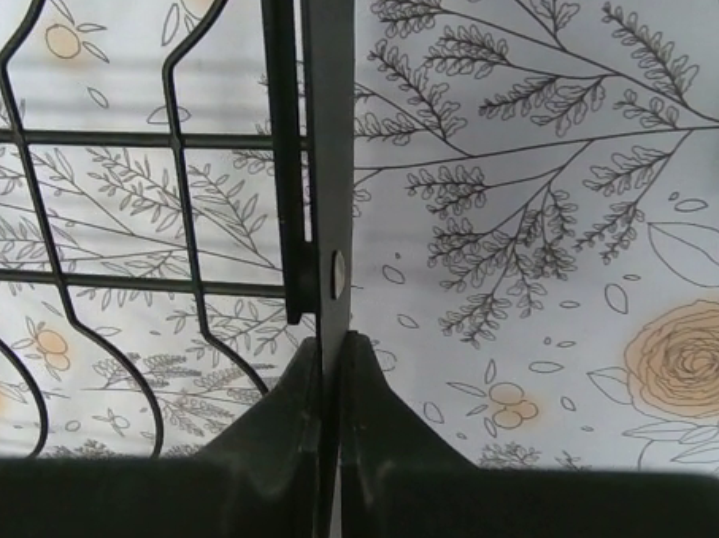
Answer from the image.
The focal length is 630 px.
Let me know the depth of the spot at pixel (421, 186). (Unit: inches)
~5.9 inches
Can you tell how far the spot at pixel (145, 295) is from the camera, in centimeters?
~18.0 centimeters
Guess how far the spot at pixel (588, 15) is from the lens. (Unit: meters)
~0.126 meters
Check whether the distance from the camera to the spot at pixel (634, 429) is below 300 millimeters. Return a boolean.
True
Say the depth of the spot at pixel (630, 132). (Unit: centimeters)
~13.7 centimeters
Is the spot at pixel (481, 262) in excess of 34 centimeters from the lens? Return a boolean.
False
